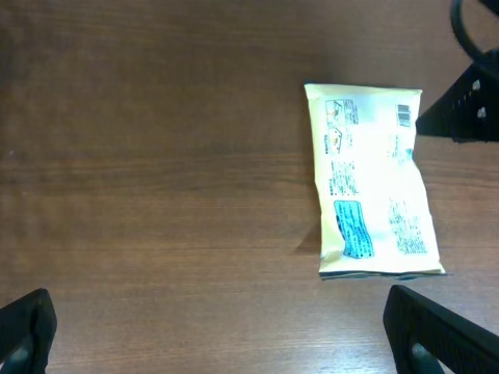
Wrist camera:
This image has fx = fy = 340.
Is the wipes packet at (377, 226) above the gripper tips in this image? yes
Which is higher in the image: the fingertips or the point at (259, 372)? the fingertips
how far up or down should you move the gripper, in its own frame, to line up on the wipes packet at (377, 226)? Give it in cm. down by 13.2 cm
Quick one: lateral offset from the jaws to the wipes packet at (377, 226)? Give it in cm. right by 17.3 cm
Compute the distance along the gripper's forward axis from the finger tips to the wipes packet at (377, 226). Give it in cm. 24.7 cm
